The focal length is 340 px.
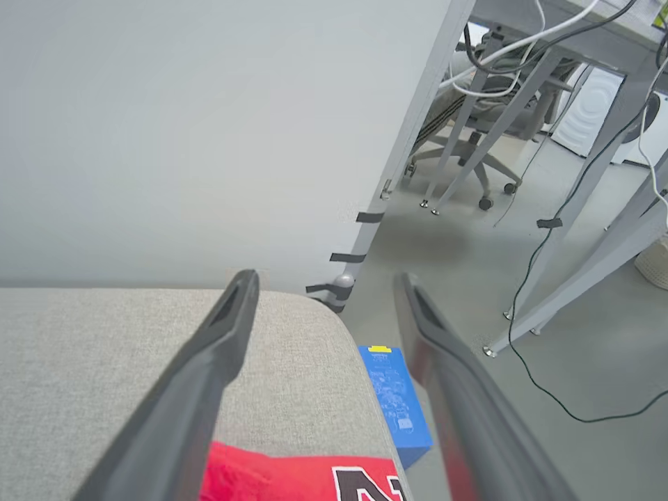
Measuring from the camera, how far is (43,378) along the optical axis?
0.846ft

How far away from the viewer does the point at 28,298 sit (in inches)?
12.46

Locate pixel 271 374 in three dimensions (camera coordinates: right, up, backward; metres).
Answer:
(-0.061, -0.122, -0.333)

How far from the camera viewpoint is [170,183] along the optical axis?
46.4cm

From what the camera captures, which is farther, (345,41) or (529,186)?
(529,186)

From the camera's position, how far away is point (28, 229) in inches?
17.83

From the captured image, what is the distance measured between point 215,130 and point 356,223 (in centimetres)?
27.2

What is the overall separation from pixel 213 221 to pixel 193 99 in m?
0.182

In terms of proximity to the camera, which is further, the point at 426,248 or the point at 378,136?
the point at 426,248

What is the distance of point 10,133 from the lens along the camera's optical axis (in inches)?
14.63

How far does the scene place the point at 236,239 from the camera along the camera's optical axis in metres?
0.555

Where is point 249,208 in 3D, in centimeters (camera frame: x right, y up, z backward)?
(-13.1, 6.5, -52.1)

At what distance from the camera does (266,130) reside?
44.8cm

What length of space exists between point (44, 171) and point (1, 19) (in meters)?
0.172

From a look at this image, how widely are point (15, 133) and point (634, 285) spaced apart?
211.5 cm

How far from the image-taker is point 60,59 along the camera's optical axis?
1.120ft

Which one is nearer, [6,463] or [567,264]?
[6,463]

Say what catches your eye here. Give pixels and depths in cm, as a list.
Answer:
- blue box (398, 403): 62.6 cm
